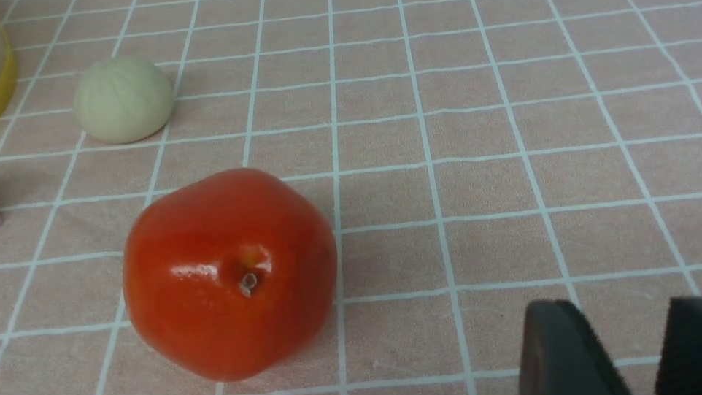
Prompt: Do you know how wide the red fruit is in centimetres? Roughly is fine. Answer in a sentence.
Response: It's about 8 cm across.

Prompt: So how far away from us is the red fruit in this picture in centimetres? Roughly is fine. Tell me briefly.
Response: About 22 cm.

